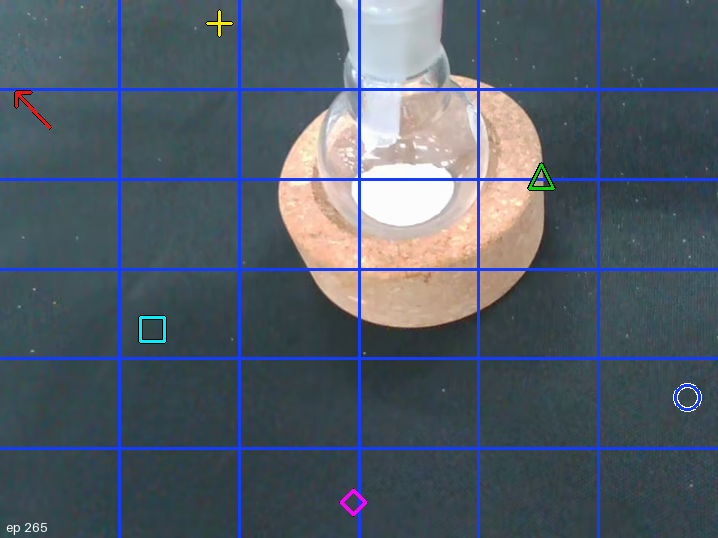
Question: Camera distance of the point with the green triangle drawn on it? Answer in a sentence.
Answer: The point with the green triangle drawn on it appears at a camera distance of 194 mm.

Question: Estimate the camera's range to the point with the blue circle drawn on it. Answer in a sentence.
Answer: From the viewpoint of this photo, the point with the blue circle drawn on it is 177 mm away.

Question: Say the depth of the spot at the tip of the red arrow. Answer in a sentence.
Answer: Looking through the camera, the spot at the tip of the red arrow is about 326 mm away.

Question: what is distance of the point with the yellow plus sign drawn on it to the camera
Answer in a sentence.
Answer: From where the picture was taken, the point with the yellow plus sign drawn on it is about 320 mm away.

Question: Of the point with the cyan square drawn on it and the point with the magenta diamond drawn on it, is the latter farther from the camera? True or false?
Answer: False.

